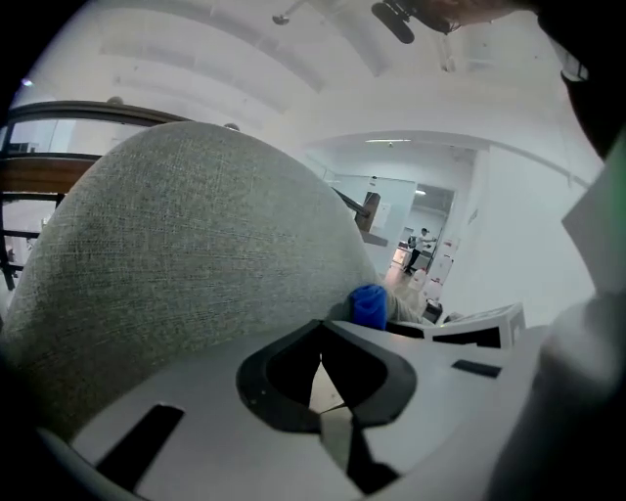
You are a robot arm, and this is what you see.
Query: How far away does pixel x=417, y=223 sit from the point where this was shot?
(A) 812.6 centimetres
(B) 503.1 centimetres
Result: (B) 503.1 centimetres
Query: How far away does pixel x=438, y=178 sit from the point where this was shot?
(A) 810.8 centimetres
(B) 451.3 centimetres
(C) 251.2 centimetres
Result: (C) 251.2 centimetres
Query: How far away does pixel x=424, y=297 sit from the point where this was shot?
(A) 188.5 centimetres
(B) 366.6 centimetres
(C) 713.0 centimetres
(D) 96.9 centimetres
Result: (A) 188.5 centimetres
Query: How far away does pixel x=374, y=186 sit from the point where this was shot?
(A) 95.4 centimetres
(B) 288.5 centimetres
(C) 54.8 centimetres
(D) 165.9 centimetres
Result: (D) 165.9 centimetres
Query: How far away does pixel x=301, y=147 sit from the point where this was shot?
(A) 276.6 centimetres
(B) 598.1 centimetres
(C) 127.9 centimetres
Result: (A) 276.6 centimetres
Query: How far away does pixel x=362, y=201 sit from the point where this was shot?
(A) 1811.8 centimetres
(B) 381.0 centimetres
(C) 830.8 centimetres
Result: (B) 381.0 centimetres
